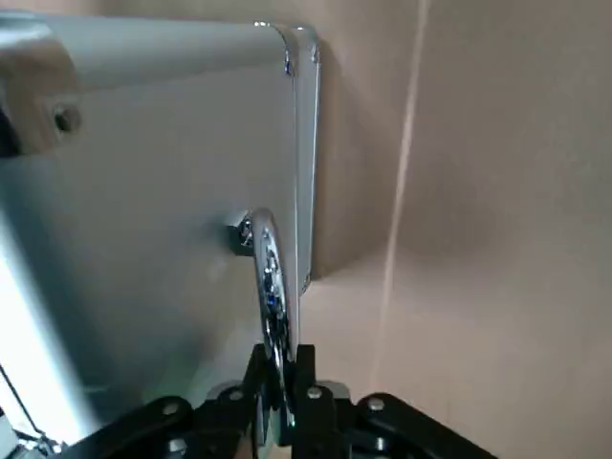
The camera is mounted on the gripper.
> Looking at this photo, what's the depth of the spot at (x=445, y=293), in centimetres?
33
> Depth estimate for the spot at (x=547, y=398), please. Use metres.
0.32
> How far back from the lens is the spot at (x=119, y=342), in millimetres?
117
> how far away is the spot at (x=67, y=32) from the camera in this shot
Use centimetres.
9
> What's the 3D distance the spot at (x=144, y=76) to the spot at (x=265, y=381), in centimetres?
10
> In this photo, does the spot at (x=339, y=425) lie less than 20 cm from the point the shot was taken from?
yes
